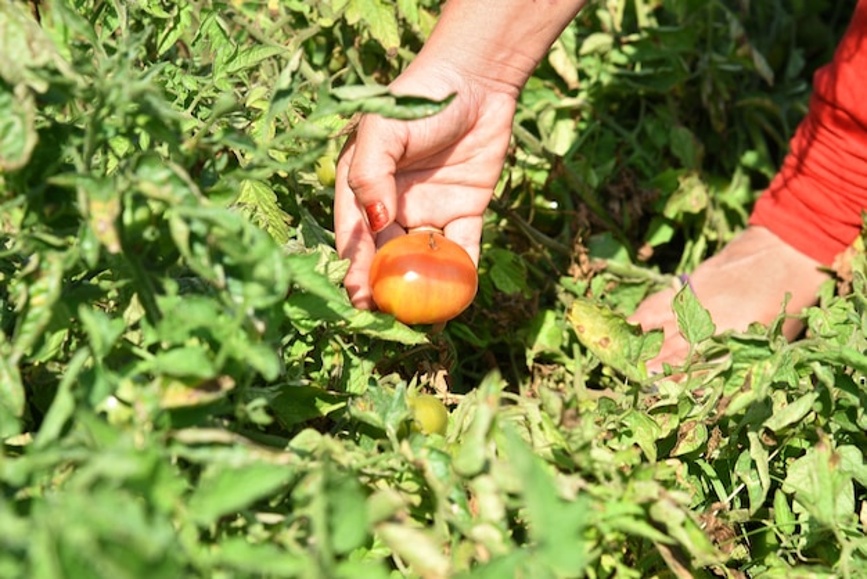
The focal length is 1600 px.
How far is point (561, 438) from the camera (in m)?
0.797
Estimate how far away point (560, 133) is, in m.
1.315
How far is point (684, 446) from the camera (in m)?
0.901
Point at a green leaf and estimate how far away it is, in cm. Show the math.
Position in the image: (550, 511)
Opposite edges: (510, 430), (581, 574)
Size in the image = √((581 − 510)² + (574 − 430)²) = 161 px
Actual size ≈ 6.8 cm
Distance = focal length × actual size / size in the image = 1600 × 6.8 / 161 = 67.6 cm
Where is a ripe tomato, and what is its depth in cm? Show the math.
Position in the image: (423, 277)
Opposite edges: (370, 273), (477, 283)
Size in the image = √((477 − 370)² + (283 − 273)²) = 107 px
Actual size ≈ 6.6 cm
Distance = focal length × actual size / size in the image = 1600 × 6.6 / 107 = 98.7 cm
